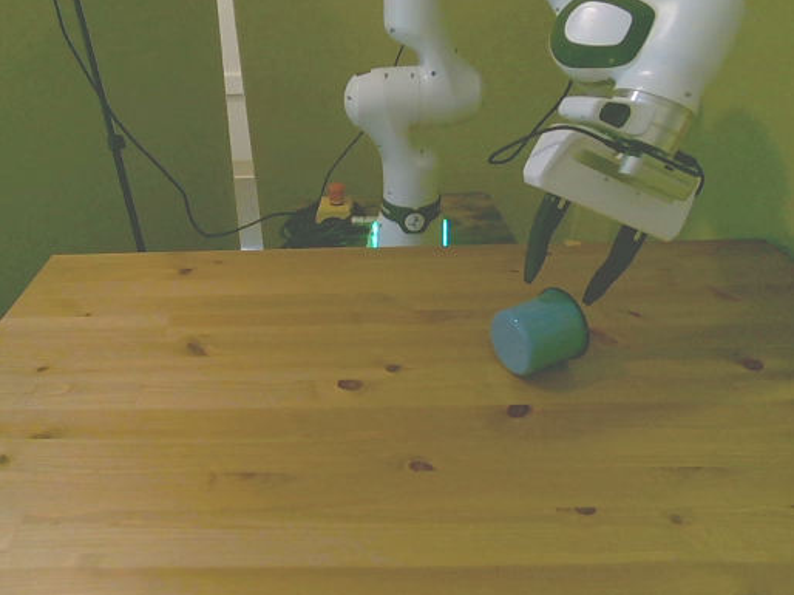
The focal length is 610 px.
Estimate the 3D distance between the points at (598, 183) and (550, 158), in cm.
6.6
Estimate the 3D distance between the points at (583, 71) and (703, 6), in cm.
12.0
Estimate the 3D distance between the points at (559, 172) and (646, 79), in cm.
12.2
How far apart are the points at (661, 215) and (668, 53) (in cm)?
17.1
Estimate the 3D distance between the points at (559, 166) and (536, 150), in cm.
3.1
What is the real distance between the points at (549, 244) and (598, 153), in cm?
10.7
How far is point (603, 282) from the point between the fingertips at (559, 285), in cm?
4.8
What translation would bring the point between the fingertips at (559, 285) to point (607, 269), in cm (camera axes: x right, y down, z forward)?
5.2, -1.8, -0.7
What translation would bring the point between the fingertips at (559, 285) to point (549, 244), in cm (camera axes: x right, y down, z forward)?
-2.4, -4.4, -3.2
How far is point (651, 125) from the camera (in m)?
0.616
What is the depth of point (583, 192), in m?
0.652
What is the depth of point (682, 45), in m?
0.599
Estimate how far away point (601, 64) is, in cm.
64.6
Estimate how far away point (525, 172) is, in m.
0.658
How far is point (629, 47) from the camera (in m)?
0.623
